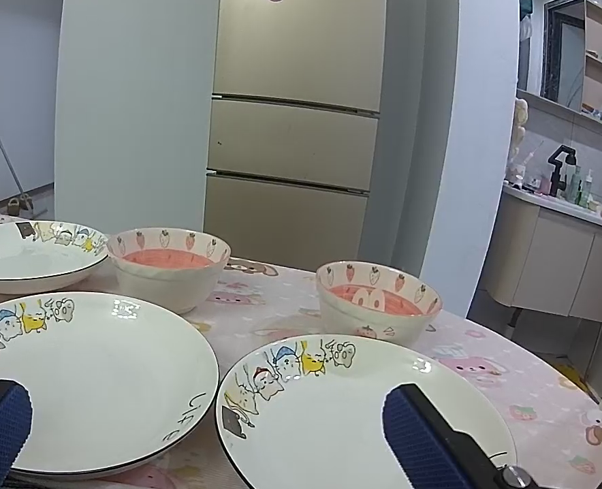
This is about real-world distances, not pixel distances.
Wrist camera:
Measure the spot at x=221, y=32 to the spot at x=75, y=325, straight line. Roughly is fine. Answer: 114 cm.
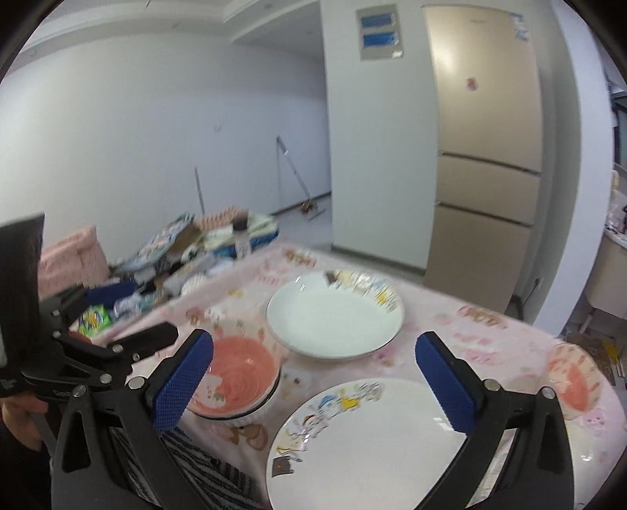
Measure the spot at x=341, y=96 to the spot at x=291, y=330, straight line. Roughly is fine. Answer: 181 cm.
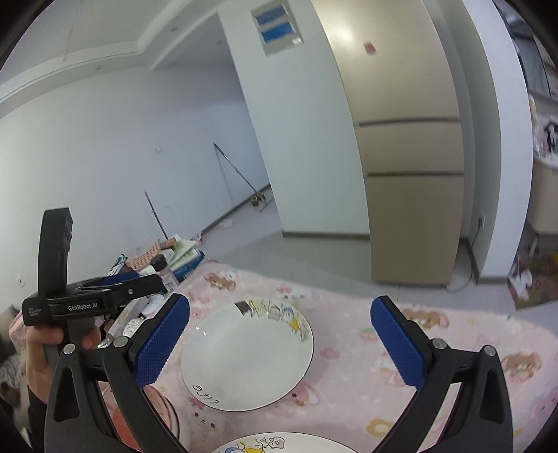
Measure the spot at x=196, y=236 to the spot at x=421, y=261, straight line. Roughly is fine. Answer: 250 cm.
